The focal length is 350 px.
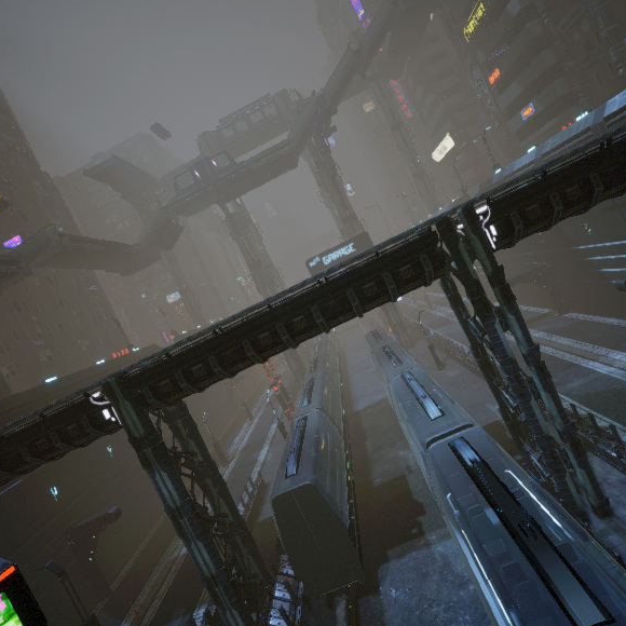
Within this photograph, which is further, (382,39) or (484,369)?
(382,39)

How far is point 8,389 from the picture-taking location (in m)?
25.2

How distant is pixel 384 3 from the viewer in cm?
4225

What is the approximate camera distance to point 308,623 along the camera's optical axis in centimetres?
1435

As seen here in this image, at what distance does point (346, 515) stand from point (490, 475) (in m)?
8.36

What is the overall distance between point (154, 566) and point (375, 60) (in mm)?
72572

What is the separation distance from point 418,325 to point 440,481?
3718cm

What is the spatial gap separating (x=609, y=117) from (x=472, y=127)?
4385cm

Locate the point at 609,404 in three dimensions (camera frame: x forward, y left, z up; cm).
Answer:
(1761, -1500, -460)

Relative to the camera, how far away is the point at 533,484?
936 centimetres

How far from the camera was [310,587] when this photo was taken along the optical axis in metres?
14.8

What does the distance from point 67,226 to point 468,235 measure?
60.1 metres

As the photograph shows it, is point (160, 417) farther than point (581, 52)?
No

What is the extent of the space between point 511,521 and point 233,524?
11.9 m

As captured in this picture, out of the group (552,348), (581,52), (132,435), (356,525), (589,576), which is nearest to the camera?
(589,576)

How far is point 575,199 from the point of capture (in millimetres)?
11231

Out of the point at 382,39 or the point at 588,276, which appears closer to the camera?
the point at 588,276

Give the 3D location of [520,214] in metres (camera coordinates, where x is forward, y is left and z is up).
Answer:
(11.14, -6.76, 3.22)

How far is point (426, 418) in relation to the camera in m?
18.1

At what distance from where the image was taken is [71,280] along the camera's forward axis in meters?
47.7

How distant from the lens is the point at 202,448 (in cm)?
1579

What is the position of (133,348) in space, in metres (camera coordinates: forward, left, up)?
(39.50, 20.47, -3.95)

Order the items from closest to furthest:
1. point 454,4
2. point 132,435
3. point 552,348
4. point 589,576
point 589,576, point 132,435, point 552,348, point 454,4
